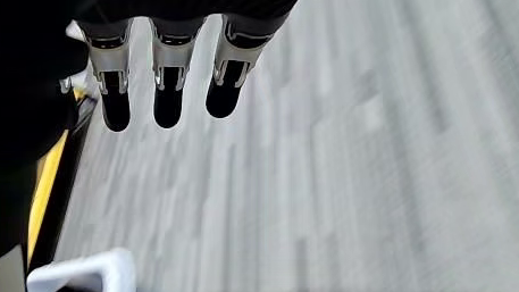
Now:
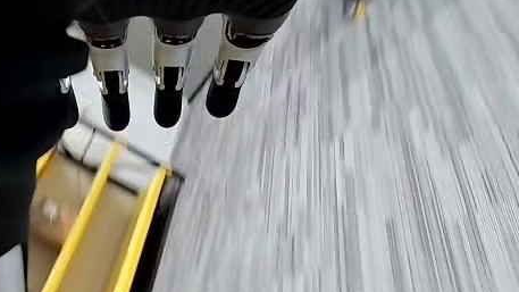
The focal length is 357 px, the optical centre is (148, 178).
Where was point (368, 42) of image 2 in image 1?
out of view
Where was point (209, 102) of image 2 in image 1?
on the gripper
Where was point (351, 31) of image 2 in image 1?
out of view
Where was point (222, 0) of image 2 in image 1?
on the gripper
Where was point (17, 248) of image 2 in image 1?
on the gripper
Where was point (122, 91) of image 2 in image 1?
on the gripper
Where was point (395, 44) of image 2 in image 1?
out of view
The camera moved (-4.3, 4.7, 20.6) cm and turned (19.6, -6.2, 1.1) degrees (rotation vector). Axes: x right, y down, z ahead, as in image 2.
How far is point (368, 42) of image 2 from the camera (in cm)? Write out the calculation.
Same point in image 1: out of view, so can't triangulate
Depth by eye ≈ 108.6 cm
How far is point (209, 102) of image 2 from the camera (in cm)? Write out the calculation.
Same point in image 1: it moves with the camera, so can't triangulate
Depth by eye ≈ 17.6 cm
